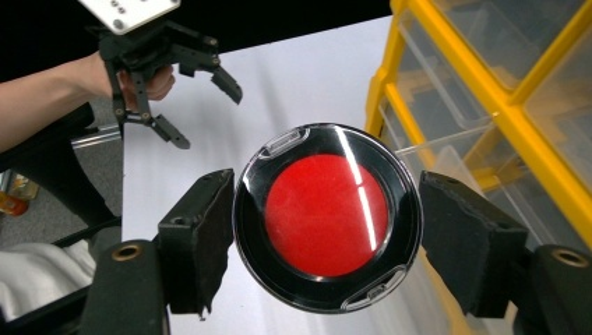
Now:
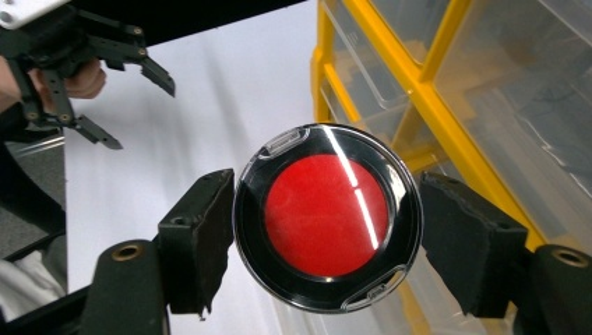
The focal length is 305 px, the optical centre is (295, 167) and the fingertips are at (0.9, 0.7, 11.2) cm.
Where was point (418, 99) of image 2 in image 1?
[504, 121]
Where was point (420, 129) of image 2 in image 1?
[499, 149]
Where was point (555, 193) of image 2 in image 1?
out of view
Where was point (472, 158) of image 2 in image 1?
[563, 179]
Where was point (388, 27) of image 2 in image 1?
[475, 53]
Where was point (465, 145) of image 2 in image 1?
[557, 167]
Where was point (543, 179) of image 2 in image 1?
out of view
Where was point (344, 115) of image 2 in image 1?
[404, 133]
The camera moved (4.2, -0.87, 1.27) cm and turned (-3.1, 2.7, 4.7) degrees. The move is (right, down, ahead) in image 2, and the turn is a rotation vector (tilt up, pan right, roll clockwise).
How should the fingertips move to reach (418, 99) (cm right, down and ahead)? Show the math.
Same point in image 1: (504, 121)
Lens distortion: small
Without the rotation = (504, 121) rotated by (3.1, -2.7, -4.7) degrees = (481, 89)
Disparity in x = 481 - 418 = 63 px
Pixels from centre = 481 - 295 = 186 px
Depth = (focal length · move right - pixels from centre · move ahead) / disparity = (305 · 4.2 - 186 · 1.27) / 63 = (1281 - 236.22) / 63 = 1044.78 / 63 = 16.6 cm
Right of the camera = (x - centre x) · depth / focal length = (418 - 295) · 16.6 / 305 = 6.7 cm
Down from the camera = (y - centre y) · depth / focal length = (99 - 167) · 16.6 / 305 = -3.7 cm
Offset = (right, down, depth) - fingertips = (6.7, -3.7, 16.6) - (0.9, 0.7, 11.2) = (5.8, -4.4, 5.4) cm
Between the fingers? no
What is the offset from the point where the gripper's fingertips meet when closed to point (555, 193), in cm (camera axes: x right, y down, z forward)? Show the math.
Same point in image 1: out of view, so can't triangulate
Depth by eye ≈ 11.2 cm
Right of the camera ≈ 9.7 cm
Down from the camera ≈ 1.0 cm
Offset = (right, down, depth) - fingertips = (9.7, 1.0, 11.2) - (0.9, 0.7, 11.2) = (8.8, 0.3, 0.0) cm
Between the fingers? no
